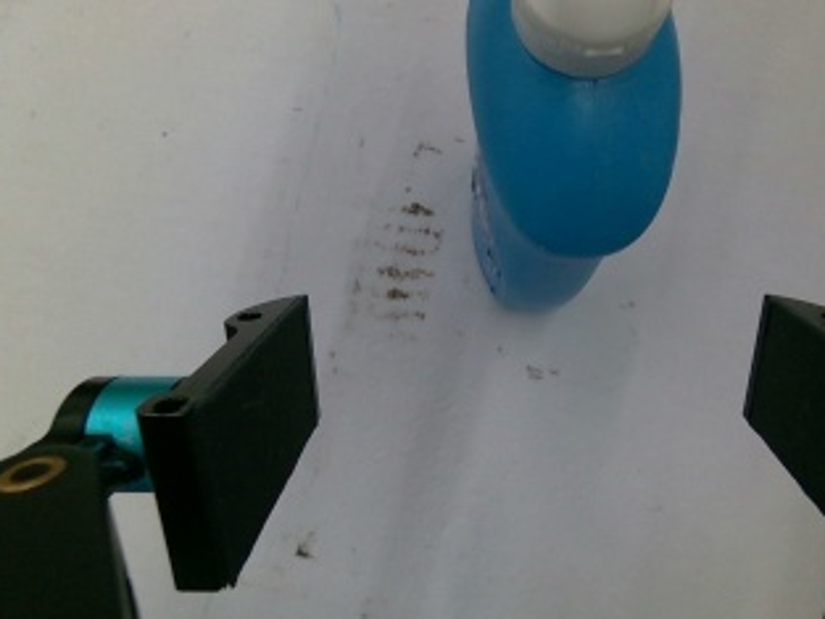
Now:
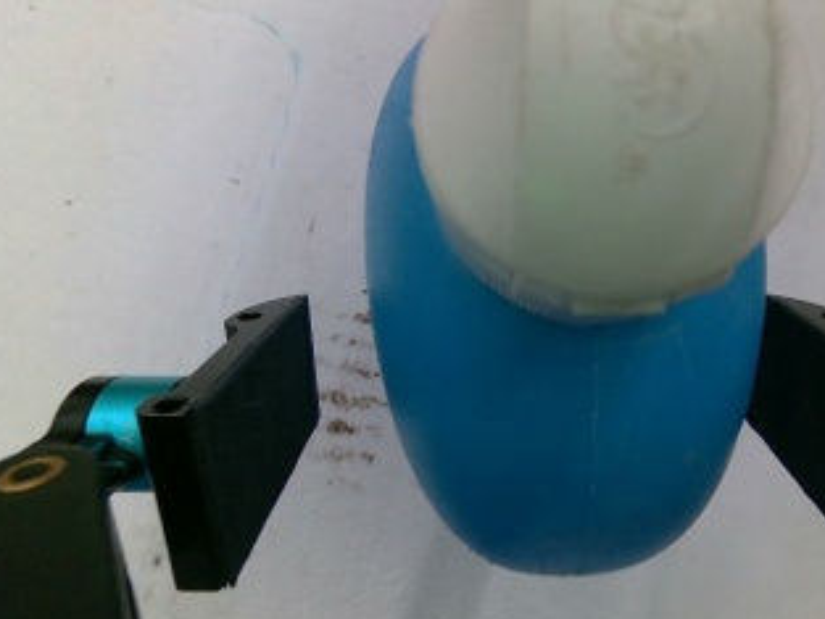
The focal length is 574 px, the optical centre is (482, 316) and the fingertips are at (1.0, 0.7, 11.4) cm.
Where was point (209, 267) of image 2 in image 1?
[282, 178]
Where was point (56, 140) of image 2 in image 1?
[149, 84]
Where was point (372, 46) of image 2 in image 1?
out of view
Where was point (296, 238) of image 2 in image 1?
[350, 152]
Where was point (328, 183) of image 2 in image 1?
[371, 106]
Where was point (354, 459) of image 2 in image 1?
[409, 317]
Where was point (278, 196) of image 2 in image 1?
[332, 119]
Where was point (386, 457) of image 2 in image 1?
[433, 314]
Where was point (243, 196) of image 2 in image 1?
[305, 120]
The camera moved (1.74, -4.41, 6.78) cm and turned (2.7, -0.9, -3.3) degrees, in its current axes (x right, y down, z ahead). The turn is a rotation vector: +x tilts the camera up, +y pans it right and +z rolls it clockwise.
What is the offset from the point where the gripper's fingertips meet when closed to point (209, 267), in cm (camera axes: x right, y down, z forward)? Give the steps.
Same point in image 1: (282, 178)
Lens distortion: small
With the camera's turn undone = (282, 178) rotated by (-2.7, 0.9, 3.3) degrees = (301, 196)
Shift in x = 301 - 209 = 92 px
Pixels from centre = 301 - 482 = -181 px
Depth = (focal length · move right - pixels from centre · move ahead) / shift = (574 · 1.74 - (-181) · 6.78) / 92 = (998.76 - (-1227.18)) / 92 = 2225.94 / 92 = 24.2 cm
Right of the camera = (x - centre x) · depth / focal length = (209 - 482) · 24.2 / 574 = -11.5 cm
Down from the camera = (y - centre y) · depth / focal length = (267 - 316) · 24.2 / 574 = -2.1 cm
From the fingertips = (right, down, depth) - fingertips = (-11.5, -2.1, 24.2) - (1.0, 0.7, 11.4) = (-12.5, -2.8, 12.8) cm
Between the fingers? no
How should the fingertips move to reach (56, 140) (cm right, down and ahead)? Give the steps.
Same point in image 1: (149, 84)
Lens distortion: small
With the camera's turn undone = (149, 84) rotated by (-2.7, 0.9, 3.3) degrees = (180, 99)
Shift in x = 180 - 56 = 124 px
Pixels from centre = 180 - 482 = -302 px
Depth = (focal length · move right - pixels from centre · move ahead) / shift = (574 · 1.74 - (-302) · 6.78) / 124 = (998.76 - (-2047.56)) / 124 = 3046.32 / 124 = 24.6 cm
Right of the camera ≈ -18.5 cm
Down from the camera ≈ -7.6 cm
From the fingertips = (right, down, depth) - fingertips = (-18.5, -7.6, 24.6) - (1.0, 0.7, 11.4) = (-19.5, -8.3, 13.2) cm
Between the fingers? no
